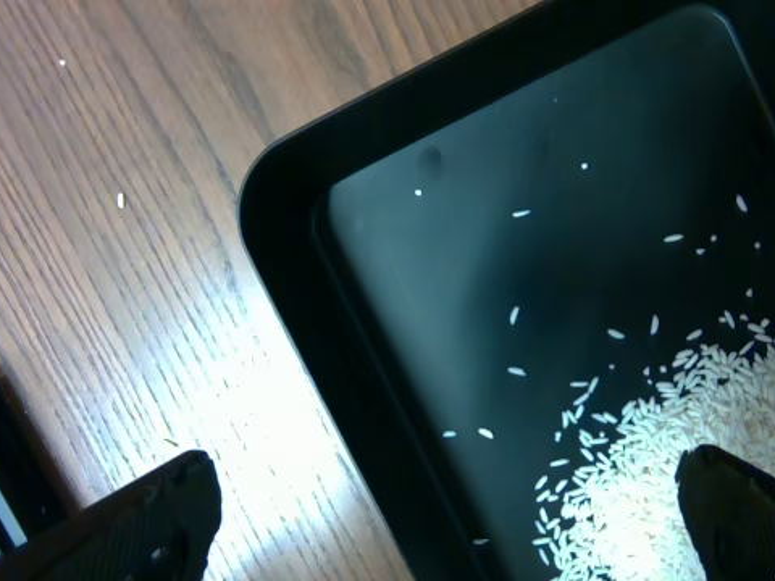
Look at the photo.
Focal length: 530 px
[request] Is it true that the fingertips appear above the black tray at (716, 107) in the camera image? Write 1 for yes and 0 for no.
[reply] 0.
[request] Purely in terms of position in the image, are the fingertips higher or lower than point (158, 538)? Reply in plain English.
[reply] In the image, the fingertips appear higher than point (158, 538).
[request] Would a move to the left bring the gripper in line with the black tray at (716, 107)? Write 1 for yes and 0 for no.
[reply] 0
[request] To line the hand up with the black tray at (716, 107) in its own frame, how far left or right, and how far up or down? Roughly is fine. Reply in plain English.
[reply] The in-plane displacement from the gripper axis to the black tray at (716, 107) amounts to 10 centimeters to the right and 5 centimeters up.
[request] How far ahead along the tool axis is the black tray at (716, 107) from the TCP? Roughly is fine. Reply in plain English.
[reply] Along the tool axis, the black tray at (716, 107) sits beyond the tool tip by 12 centimeters.
